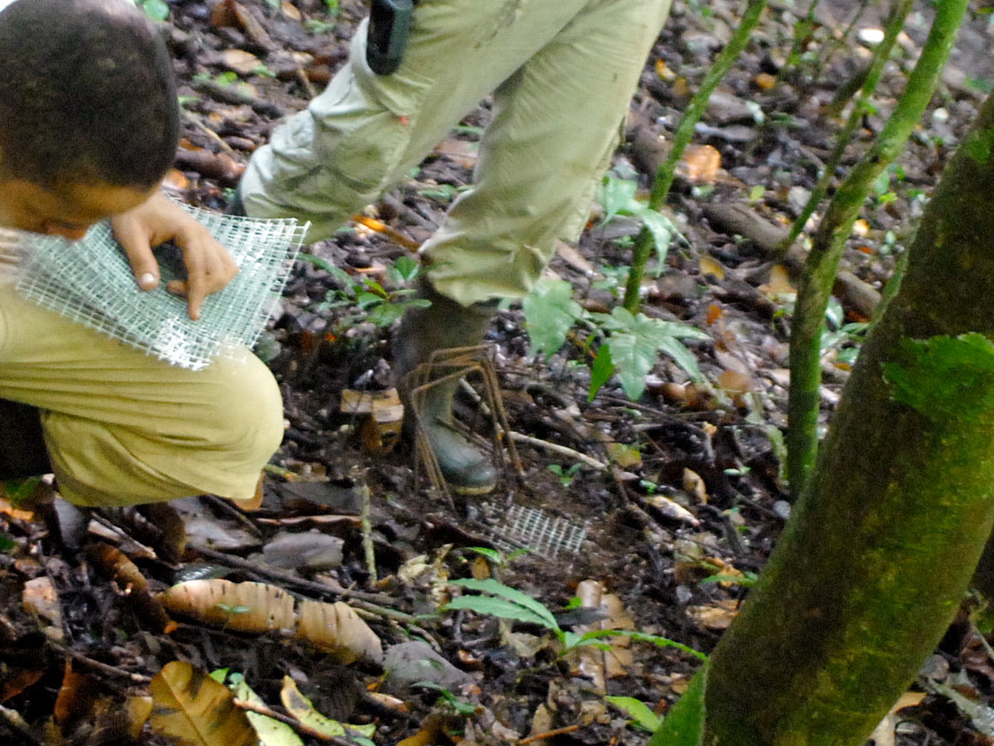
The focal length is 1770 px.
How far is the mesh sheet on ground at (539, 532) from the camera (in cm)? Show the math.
Edges: (492, 519), (581, 549)
Real span ≈ 17.4 cm
Apparent span = √((581 - 492)² + (549 - 519)²) = 94 px
Distance from the camera = focal length · real span / apparent span = 1770 · 17.4 / 94 = 327.6 cm
